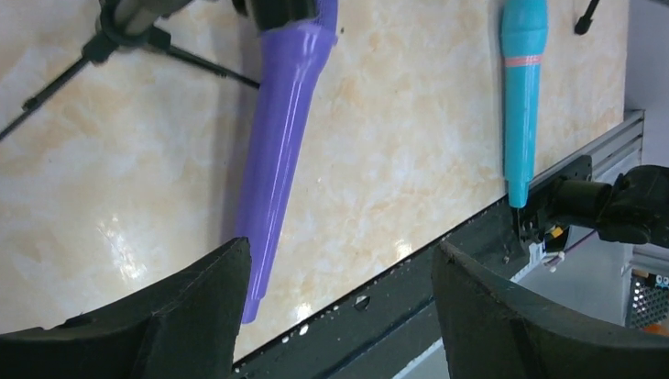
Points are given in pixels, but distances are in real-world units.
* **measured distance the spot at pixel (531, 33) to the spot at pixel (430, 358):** 0.36 meters
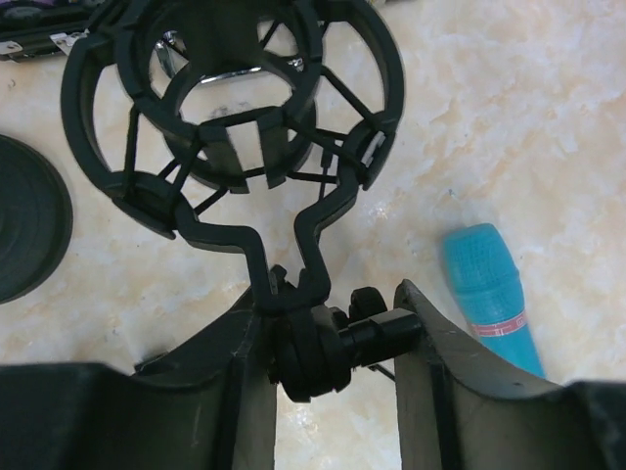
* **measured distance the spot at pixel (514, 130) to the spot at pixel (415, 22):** 0.11 meters
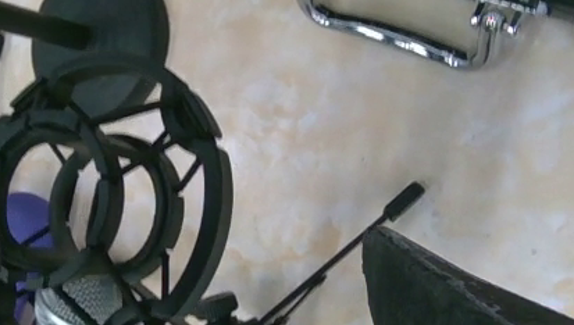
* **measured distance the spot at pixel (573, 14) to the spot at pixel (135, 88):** 0.24 meters
